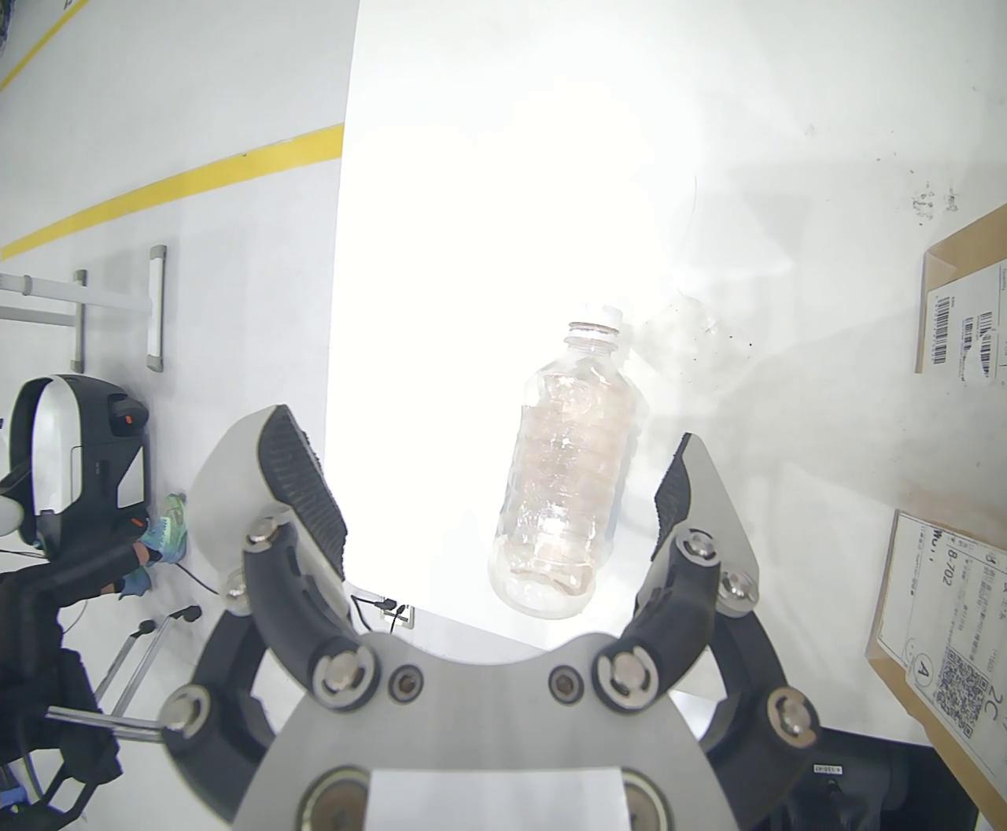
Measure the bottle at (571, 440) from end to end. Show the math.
Real size ~ 18.0 cm
Endpoints: (535, 615), (599, 309)
Size in the image = sqrt((599 - 535)**2 + (615 - 309)**2) = 313 px
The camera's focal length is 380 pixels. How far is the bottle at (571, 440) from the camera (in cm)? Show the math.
Depth = focal length * real size / size in the image = 380 * 18.0 / 313 = 21.9 cm
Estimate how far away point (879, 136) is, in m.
0.19
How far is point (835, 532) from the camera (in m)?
0.21
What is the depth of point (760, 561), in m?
0.22
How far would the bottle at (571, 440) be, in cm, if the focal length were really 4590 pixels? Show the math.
Depth = focal length * real size / size in the image = 4590 * 18.0 / 313 = 264.0 cm
